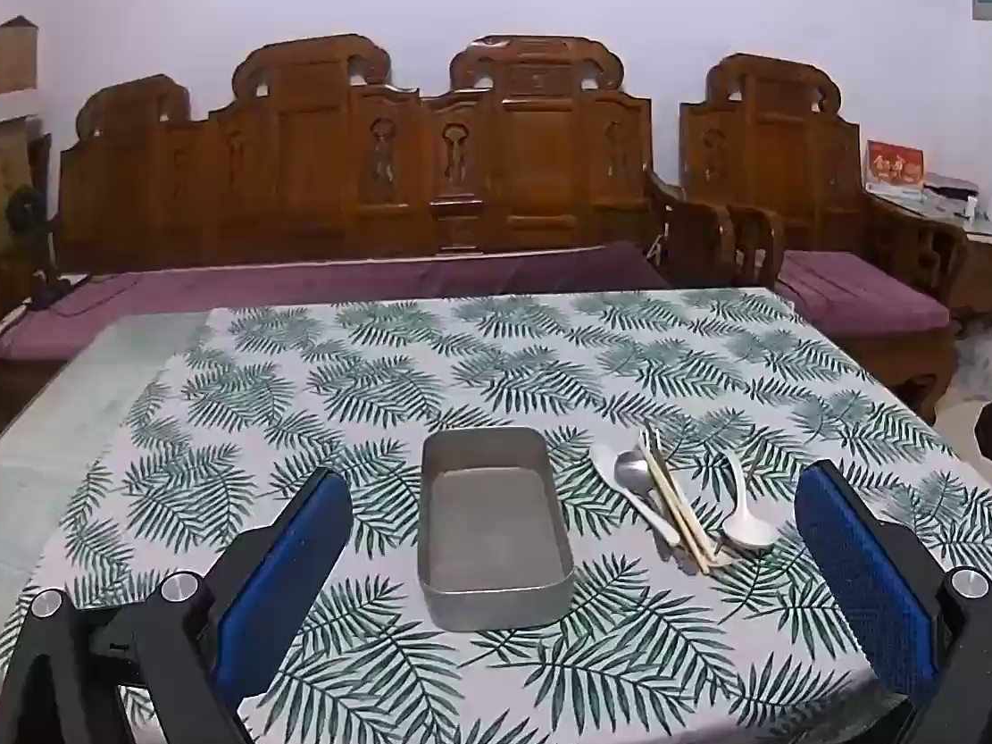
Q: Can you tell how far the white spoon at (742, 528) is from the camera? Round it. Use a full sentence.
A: Relative to the camera, the white spoon at (742, 528) sits at a depth of 18 inches.
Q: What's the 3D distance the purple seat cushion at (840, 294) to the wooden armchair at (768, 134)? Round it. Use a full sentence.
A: The estimated distance from the wooden armchair at (768, 134) to the purple seat cushion at (840, 294) is 26 inches.
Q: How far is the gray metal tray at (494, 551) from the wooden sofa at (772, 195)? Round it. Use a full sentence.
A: The distance of the gray metal tray at (494, 551) from the wooden sofa at (772, 195) is about 62 inches.
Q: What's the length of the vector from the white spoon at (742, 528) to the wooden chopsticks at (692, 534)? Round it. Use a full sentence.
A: A string stretched from the white spoon at (742, 528) to the wooden chopsticks at (692, 534) would measure 2 inches.
